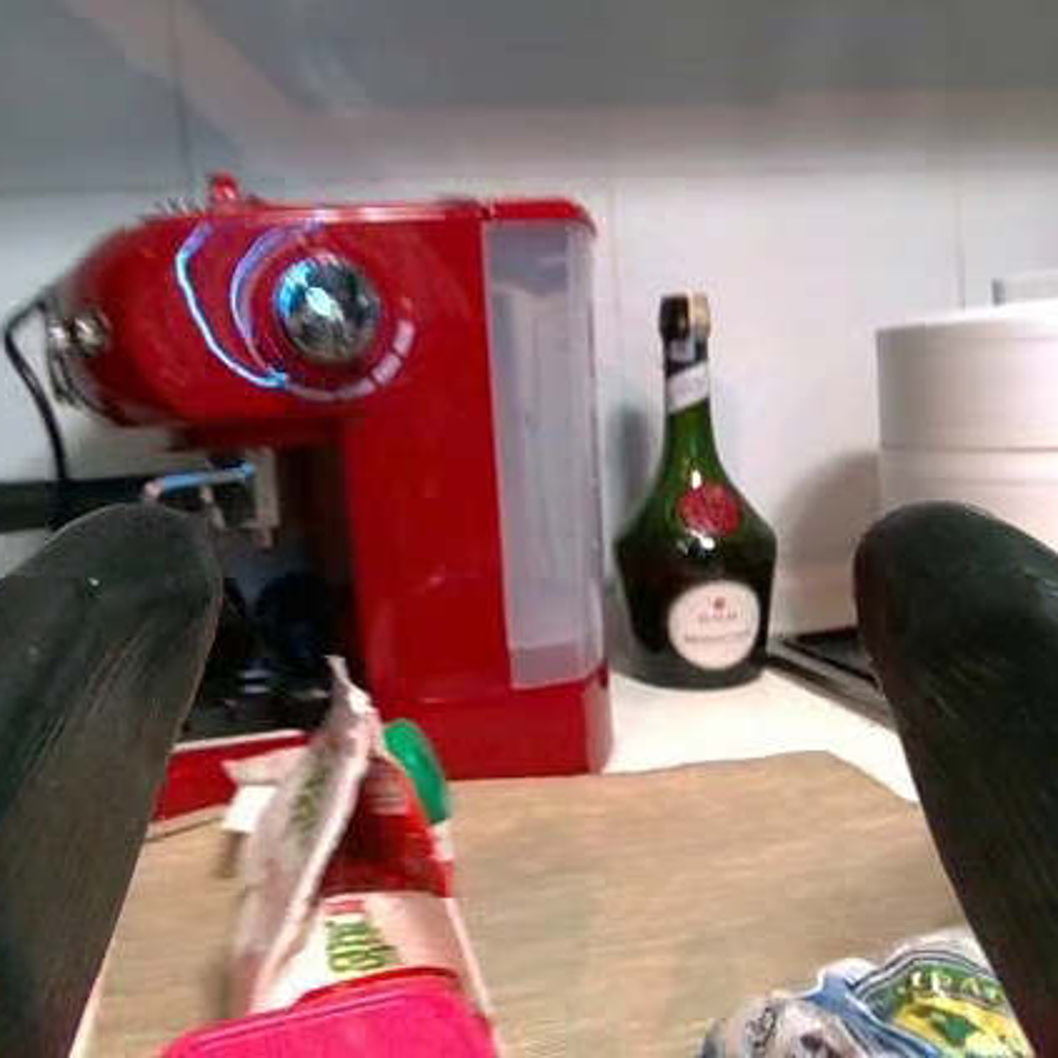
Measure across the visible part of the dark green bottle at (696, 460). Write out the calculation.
Actual size ≈ 22.9 cm
Edges: (696, 296), (696, 686)
Size in pixels = 686 - 296 = 390 px
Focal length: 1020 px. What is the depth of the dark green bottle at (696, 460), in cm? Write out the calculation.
Distance from the camera = focal length · actual size / size in pixels = 1020 · 22.9 / 390 = 59.9 cm
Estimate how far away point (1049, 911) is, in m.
0.071
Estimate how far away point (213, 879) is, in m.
0.384
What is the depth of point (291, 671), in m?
0.513
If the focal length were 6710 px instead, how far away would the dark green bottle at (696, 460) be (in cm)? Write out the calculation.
Distance from the camera = focal length · actual size / size in pixels = 6710 · 22.9 / 390 = 394.0 cm
